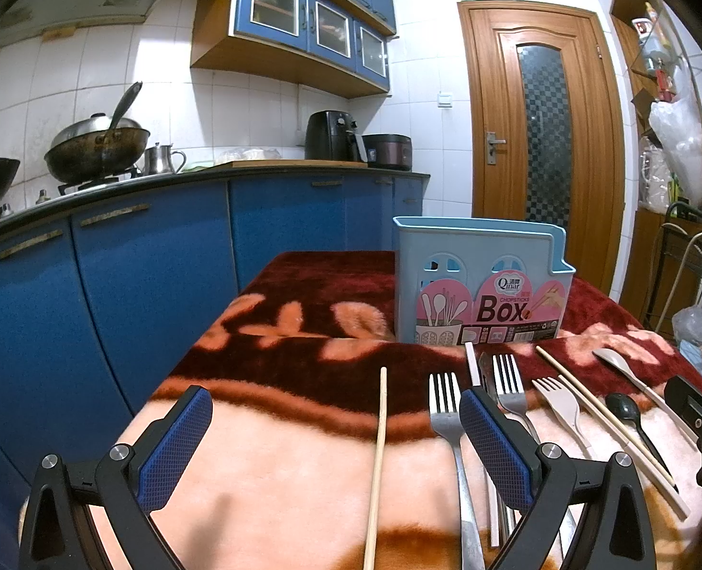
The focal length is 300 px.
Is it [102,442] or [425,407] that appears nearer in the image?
[425,407]

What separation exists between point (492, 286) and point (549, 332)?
10.3 centimetres

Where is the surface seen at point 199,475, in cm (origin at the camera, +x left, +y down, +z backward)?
(8.5, 10.6, -12.5)

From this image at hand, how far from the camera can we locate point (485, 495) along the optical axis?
0.369 feet

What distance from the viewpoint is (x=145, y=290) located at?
20.05 inches

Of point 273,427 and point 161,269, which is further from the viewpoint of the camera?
point 161,269

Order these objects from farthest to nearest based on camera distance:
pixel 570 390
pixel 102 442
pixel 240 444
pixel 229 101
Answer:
pixel 229 101 → pixel 102 442 → pixel 570 390 → pixel 240 444

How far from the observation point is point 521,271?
23.2 cm

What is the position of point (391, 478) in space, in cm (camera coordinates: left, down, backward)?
(-2.3, 10.2, -13.2)

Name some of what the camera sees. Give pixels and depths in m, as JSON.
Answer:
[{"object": "single chopstick", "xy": [378, 458], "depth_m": 0.145}]

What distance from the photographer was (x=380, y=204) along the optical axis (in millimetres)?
1245

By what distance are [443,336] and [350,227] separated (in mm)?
878

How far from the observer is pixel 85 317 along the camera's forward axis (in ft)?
1.304

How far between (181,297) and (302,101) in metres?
1.300

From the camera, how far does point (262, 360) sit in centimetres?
23.5

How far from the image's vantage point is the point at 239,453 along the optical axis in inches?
5.70

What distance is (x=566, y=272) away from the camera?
23.6cm

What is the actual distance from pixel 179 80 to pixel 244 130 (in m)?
0.400
